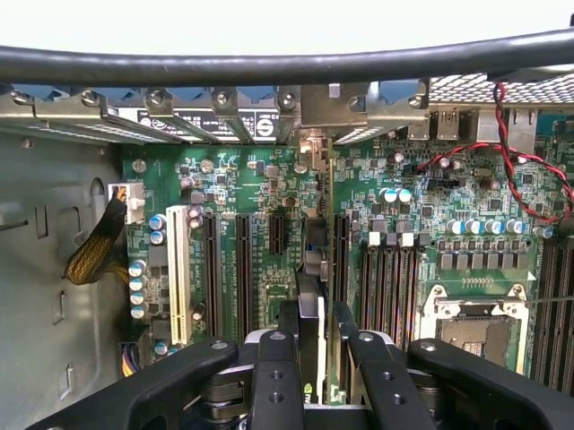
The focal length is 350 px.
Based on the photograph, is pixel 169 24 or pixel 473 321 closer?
pixel 169 24

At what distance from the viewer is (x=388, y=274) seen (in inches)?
9.07

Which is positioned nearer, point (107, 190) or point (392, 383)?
point (392, 383)

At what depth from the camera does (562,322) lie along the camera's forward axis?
242 mm

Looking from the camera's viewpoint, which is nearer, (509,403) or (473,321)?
(509,403)

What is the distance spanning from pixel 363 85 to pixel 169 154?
0.147 m

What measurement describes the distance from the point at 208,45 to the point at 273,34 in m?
0.012

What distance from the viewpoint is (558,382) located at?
248mm

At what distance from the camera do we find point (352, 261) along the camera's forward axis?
230 mm

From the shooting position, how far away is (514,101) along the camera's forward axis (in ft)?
0.595

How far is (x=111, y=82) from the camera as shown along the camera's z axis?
6.9 centimetres

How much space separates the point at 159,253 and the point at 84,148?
7.5 centimetres

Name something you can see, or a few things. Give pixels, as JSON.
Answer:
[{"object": "gpu", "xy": [310, 261]}]

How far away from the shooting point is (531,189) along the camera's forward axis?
0.230 m

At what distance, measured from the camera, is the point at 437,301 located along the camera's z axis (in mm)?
234

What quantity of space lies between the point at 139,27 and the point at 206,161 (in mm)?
156

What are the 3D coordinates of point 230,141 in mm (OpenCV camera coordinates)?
(-33, -46, 210)

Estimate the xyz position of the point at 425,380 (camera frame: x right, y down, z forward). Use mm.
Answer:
(39, 45, 97)
